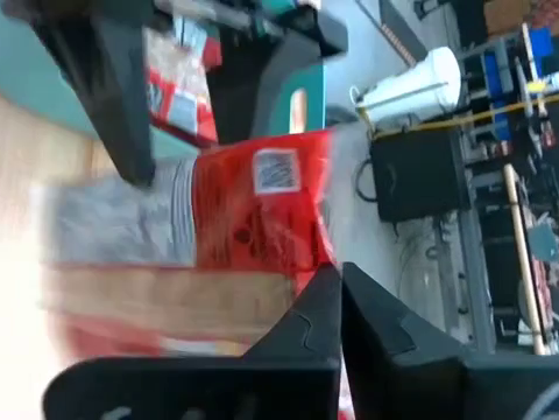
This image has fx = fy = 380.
Next, the distance between point (90, 109) and point (538, 189). Give it in m. No need to be exact. Format: JSON
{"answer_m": 3.0}

Quick one: how much further out is point (538, 189) than point (90, 109) (m)? No need to be exact. Format: JSON
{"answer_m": 2.3}

what is distance of point (453, 18) to the camera
Give it in m. No need to be exact. Format: JSON
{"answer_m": 4.8}

Tell me the distance from the viewpoint to point (394, 154). Give it in m. No need to be exact. Format: JSON
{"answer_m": 2.3}

Which lies at a shorter distance from the camera: point (195, 251) or point (471, 320)? Format: JSON
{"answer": "point (195, 251)"}

Guess how far point (474, 194) is from the lens. Give it in m. No need to be exact. Format: JSON
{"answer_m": 2.4}

